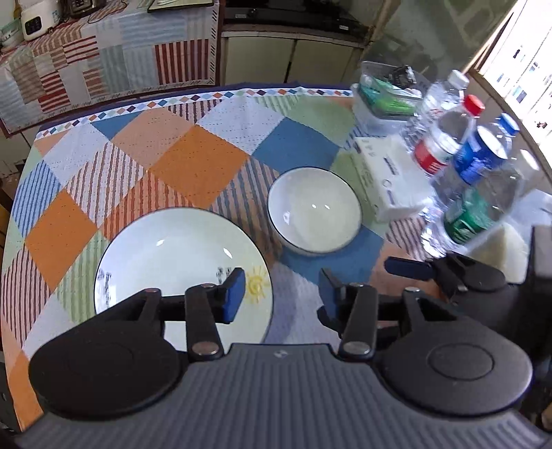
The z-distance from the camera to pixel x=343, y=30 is 1055 mm.
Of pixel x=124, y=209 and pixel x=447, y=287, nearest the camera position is pixel x=447, y=287.
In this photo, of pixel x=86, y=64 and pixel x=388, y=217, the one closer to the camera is pixel x=388, y=217.
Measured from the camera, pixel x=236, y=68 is 1118 mm away.
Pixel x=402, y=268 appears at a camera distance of 221 mm.
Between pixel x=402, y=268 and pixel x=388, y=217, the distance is 162 mm.
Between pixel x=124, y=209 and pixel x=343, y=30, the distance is 1310 mm.
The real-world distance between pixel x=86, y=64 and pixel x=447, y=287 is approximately 1417 mm.
